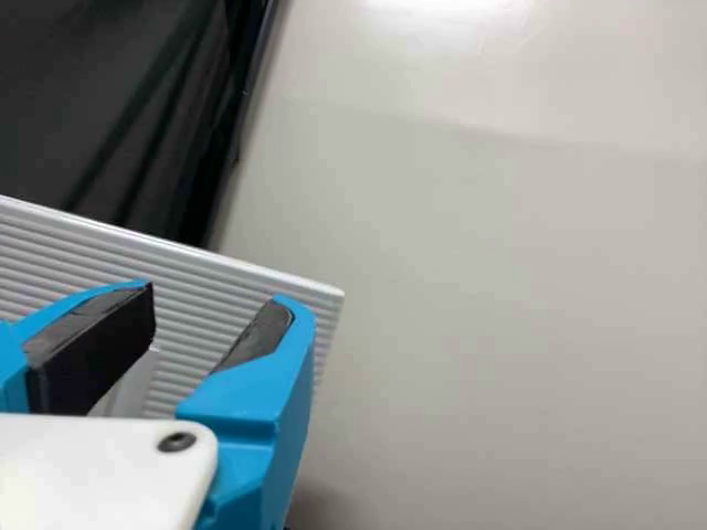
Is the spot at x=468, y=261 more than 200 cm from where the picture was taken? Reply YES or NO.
NO

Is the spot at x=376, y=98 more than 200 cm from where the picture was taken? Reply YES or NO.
NO

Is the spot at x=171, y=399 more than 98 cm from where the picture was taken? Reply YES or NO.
NO

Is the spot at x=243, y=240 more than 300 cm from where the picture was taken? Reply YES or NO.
NO

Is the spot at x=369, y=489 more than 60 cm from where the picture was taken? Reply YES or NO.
YES

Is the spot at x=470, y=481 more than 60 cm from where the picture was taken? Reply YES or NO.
YES

